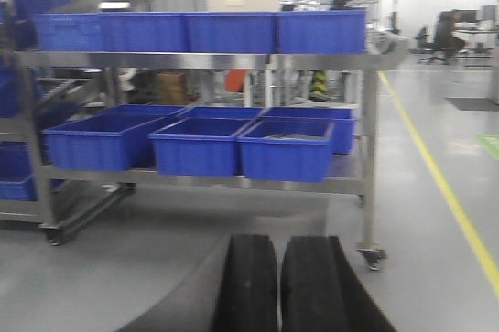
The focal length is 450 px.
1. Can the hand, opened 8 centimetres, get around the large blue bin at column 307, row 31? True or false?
false
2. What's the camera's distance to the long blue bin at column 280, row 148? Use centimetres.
171.5 centimetres
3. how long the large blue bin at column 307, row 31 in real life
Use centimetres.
31.6 centimetres
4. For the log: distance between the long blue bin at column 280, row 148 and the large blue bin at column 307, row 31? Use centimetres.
45.2 centimetres
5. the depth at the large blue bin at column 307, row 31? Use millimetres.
1706 millimetres
